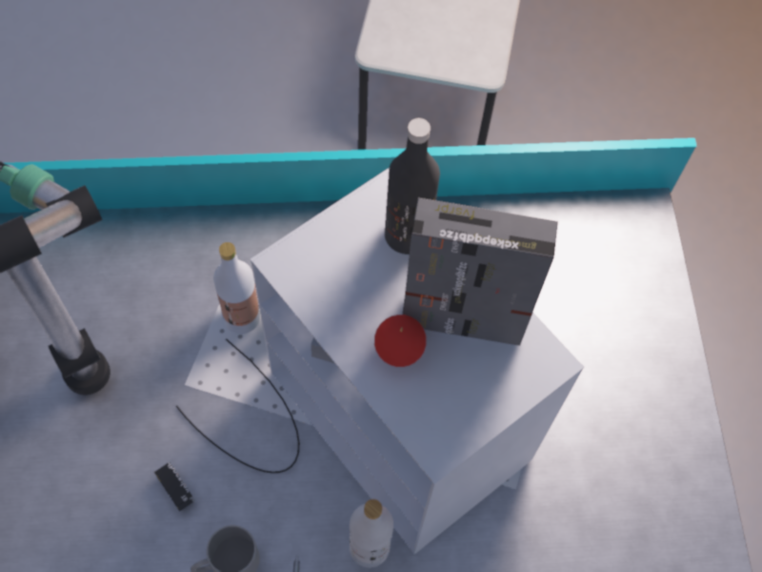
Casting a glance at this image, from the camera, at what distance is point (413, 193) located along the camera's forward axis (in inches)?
58.98

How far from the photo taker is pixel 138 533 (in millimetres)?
1951

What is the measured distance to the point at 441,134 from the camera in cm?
341.8

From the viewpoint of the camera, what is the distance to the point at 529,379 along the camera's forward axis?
5.177 feet

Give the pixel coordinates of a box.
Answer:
(476, 270)

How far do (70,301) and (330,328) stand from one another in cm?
79.7

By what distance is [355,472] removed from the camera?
2.01 meters

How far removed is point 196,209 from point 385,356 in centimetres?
88.1

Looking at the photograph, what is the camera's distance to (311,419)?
205.2cm

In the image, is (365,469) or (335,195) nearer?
(365,469)

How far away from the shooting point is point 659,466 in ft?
6.69

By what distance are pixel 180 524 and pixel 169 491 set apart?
0.07 meters

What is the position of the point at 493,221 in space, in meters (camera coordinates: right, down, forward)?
(0.149, -0.085, 1.357)

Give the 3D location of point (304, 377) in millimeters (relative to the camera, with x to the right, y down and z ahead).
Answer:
(-143, 171, 1917)

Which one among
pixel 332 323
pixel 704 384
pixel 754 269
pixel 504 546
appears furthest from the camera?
pixel 754 269

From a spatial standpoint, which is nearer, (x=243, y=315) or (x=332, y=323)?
(x=332, y=323)

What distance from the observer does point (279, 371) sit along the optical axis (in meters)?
2.10

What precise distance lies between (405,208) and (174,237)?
2.774ft
